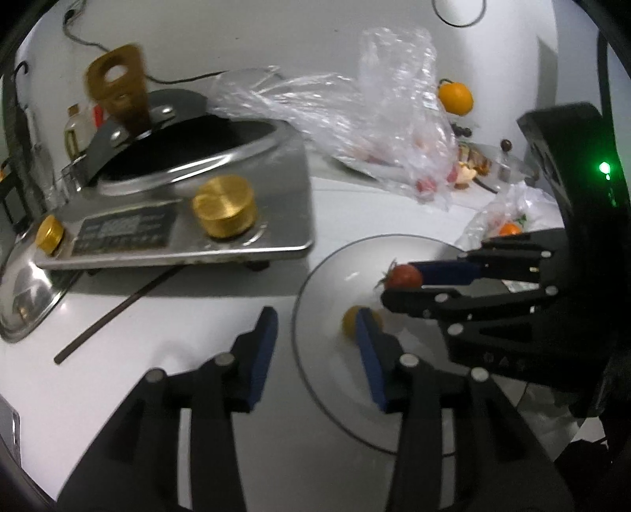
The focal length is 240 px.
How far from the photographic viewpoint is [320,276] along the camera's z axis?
0.567 ft

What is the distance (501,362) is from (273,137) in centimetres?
28.6

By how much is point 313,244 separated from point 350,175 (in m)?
0.263

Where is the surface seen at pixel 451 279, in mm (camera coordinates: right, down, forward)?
(97, 18, 150)

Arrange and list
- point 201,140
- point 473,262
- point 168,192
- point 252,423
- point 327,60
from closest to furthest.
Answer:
point 252,423 < point 473,262 < point 168,192 < point 201,140 < point 327,60

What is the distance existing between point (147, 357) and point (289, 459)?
13.0 cm

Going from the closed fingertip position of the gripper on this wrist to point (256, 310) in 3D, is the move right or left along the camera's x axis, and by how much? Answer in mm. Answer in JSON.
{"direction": "left", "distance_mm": 46}

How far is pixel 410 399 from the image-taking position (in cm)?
5.6

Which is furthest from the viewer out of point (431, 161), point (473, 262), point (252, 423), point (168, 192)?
point (431, 161)

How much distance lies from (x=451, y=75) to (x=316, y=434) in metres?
0.805

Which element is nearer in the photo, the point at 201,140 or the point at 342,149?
the point at 201,140

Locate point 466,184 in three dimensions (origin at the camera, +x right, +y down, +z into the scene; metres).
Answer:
(0.288, -0.133, 0.379)

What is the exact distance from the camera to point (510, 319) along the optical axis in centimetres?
7.5

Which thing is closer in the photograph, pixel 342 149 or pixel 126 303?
pixel 126 303

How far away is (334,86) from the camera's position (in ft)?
1.125

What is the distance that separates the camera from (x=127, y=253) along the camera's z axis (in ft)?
0.463

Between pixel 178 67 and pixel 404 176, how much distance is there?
547 millimetres

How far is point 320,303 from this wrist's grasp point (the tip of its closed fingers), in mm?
31

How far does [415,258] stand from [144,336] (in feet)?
0.799

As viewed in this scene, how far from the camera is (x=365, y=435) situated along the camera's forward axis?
90mm

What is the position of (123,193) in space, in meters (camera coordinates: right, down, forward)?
(-0.189, -0.061, 0.179)

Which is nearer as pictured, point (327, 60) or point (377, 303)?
point (377, 303)

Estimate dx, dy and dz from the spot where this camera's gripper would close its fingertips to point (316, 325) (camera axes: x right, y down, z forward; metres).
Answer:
(0.001, 0.010, 0.018)

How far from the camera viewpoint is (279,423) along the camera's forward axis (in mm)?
120

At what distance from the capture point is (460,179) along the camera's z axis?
34.9 centimetres

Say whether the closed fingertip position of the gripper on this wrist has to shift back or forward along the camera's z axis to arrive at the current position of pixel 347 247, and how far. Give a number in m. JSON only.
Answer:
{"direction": "forward", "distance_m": 0.063}

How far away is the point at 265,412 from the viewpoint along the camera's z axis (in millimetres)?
125
